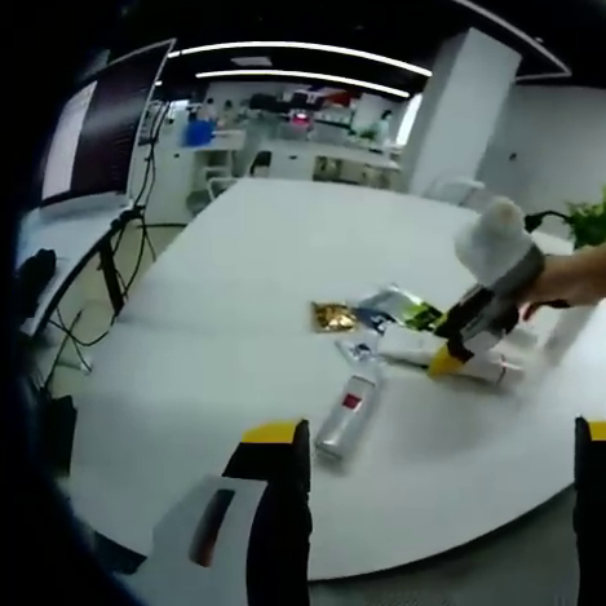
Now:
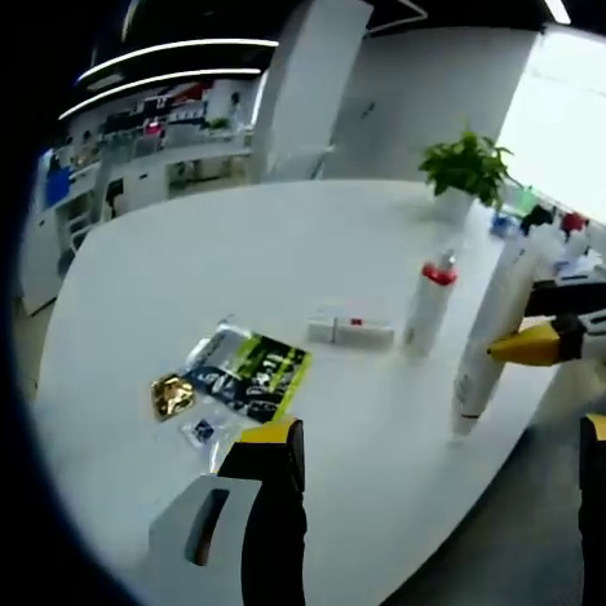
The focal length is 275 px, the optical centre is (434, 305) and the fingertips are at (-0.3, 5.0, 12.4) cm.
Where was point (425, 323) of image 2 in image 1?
[564, 338]
